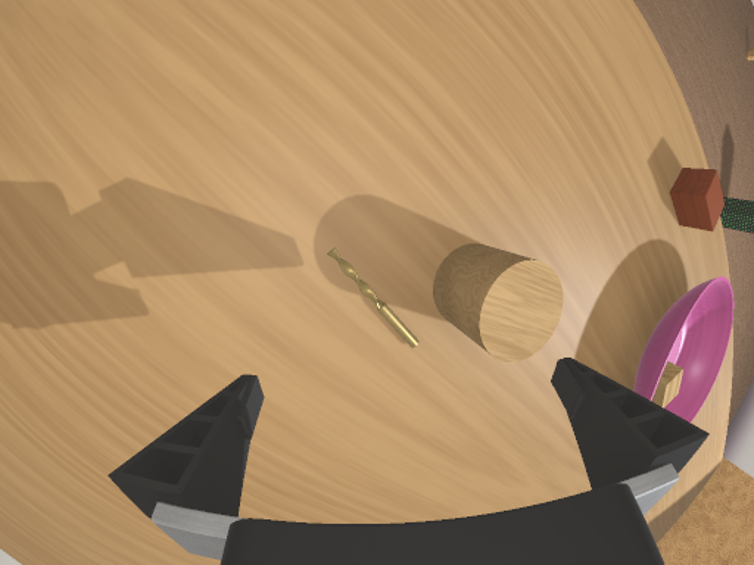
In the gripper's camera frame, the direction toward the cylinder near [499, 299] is up.
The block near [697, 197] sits 26.2cm from the gripper's fingertips.
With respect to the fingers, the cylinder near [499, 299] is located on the right.
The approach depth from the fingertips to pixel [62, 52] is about 5.2cm.
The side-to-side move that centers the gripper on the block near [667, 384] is 23.1cm right.
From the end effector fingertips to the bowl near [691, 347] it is 34.8cm.
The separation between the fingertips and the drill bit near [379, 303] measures 5.4cm.
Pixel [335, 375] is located 6.5cm from the end effector's fingertips.
